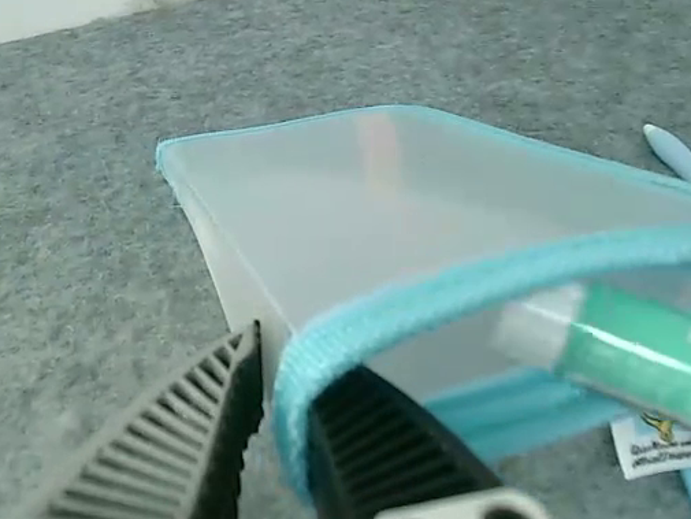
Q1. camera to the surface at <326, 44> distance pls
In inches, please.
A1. 12.7 inches

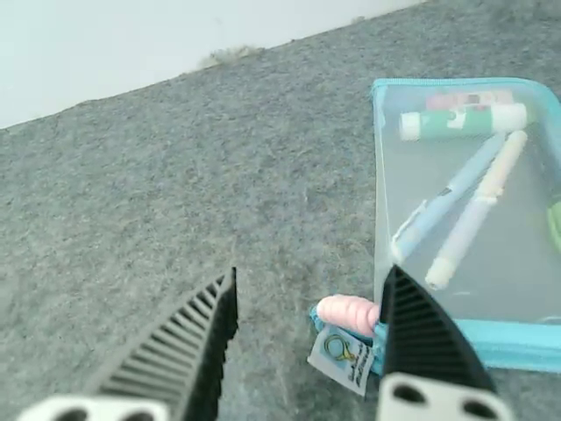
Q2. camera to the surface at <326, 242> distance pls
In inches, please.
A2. 8.9 inches

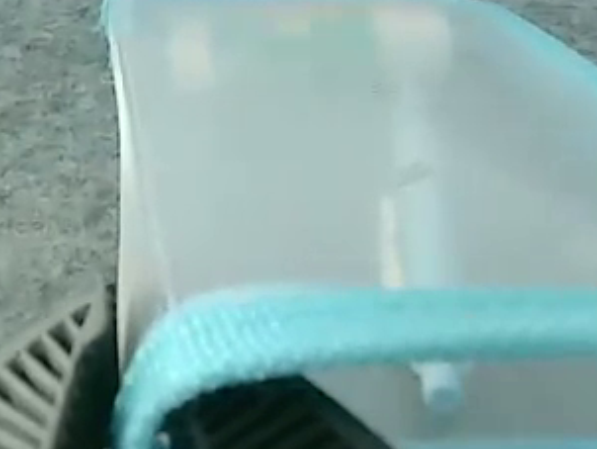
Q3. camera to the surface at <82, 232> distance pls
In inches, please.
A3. 8.9 inches

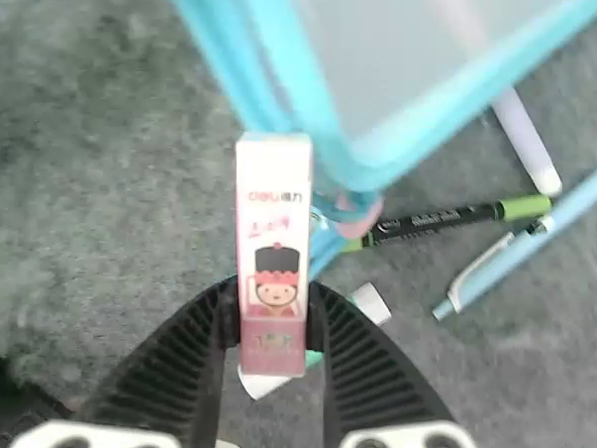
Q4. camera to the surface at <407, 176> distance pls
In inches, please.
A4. 8.9 inches

